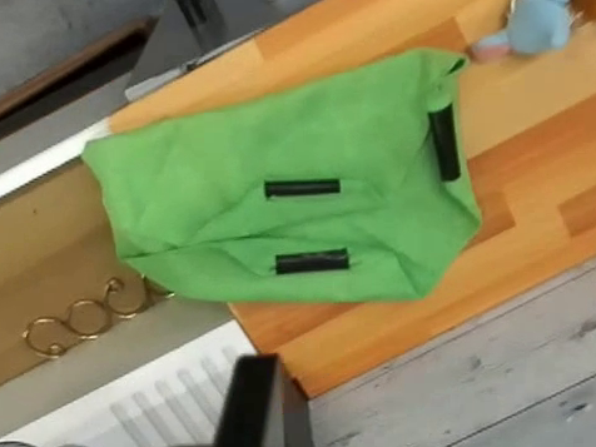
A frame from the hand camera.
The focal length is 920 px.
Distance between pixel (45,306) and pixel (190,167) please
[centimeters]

24.0cm

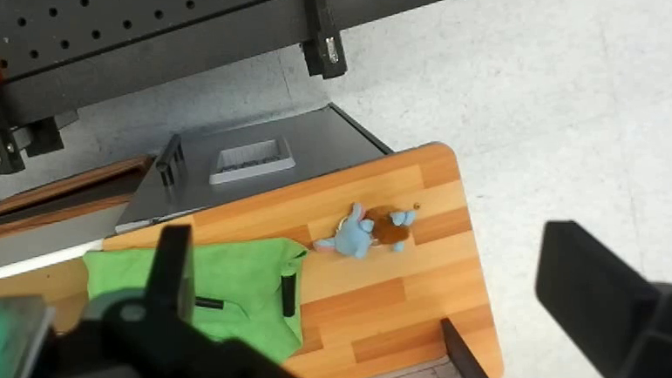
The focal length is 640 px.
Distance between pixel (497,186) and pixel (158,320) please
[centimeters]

131.6cm

